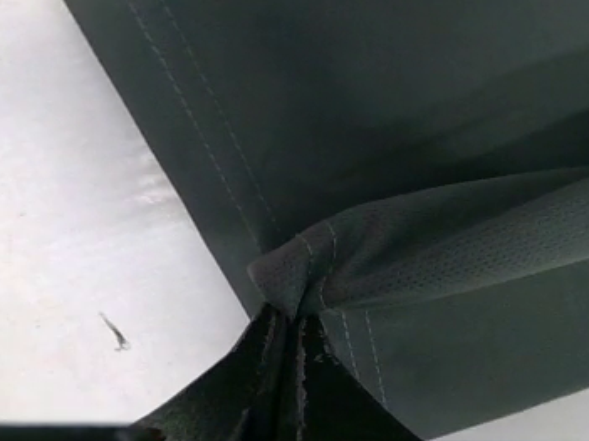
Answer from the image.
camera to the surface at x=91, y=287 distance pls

18.0 cm.

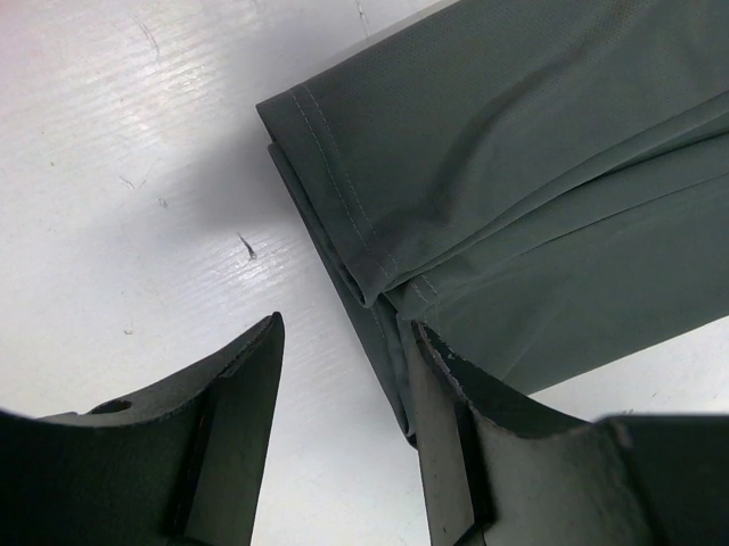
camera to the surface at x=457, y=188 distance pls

19.6 cm.

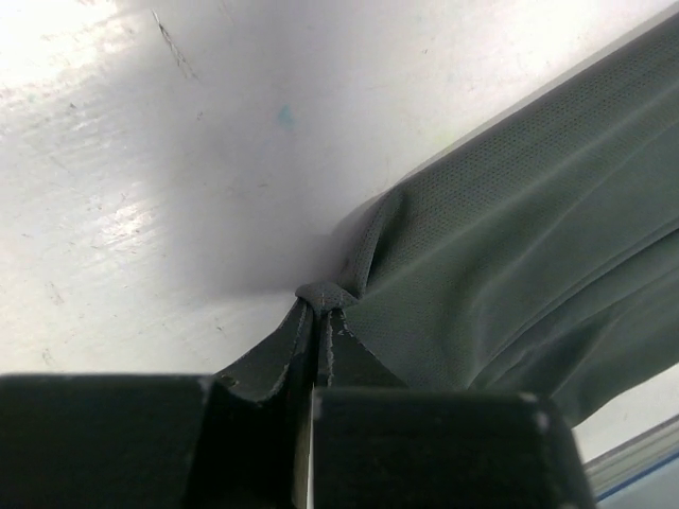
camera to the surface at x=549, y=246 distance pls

18.3 cm.

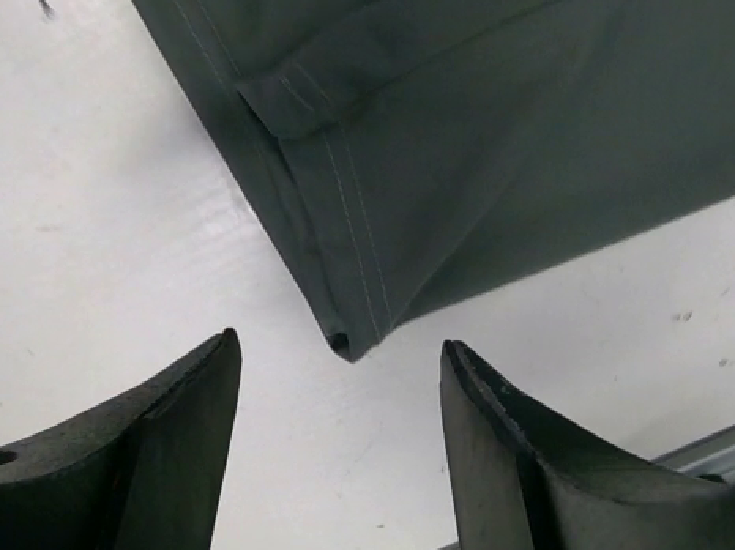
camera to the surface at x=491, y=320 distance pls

26.9 cm.

